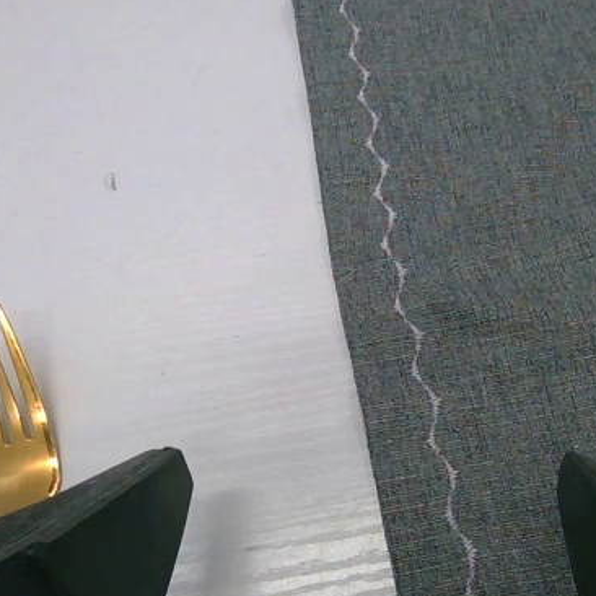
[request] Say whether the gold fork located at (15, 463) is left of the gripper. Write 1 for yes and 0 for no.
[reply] 1
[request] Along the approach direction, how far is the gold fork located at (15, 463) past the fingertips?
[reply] about 12 millimeters
